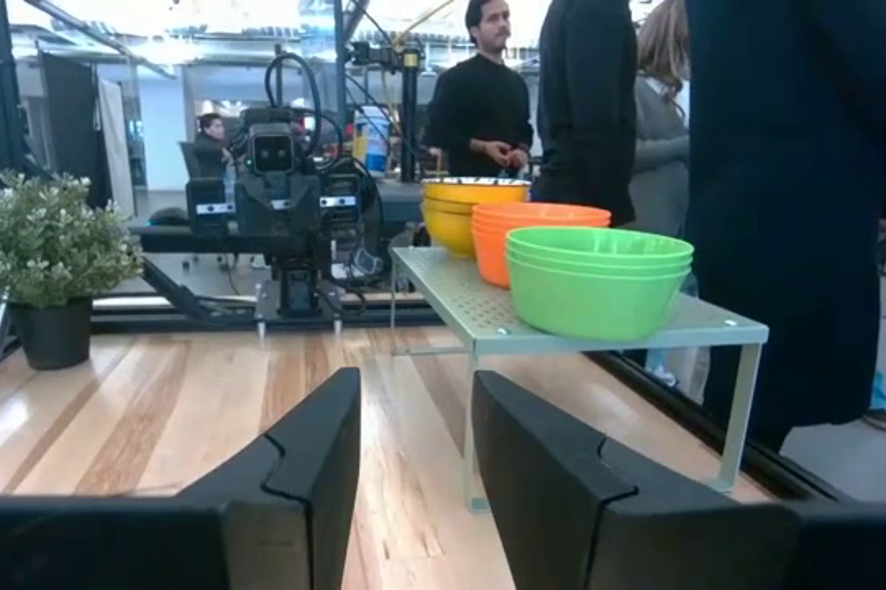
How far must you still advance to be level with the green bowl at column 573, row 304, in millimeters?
about 231mm
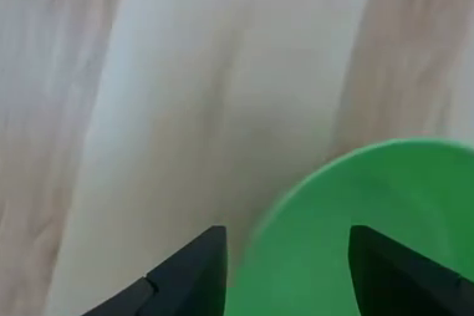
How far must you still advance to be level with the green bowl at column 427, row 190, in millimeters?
about 46mm
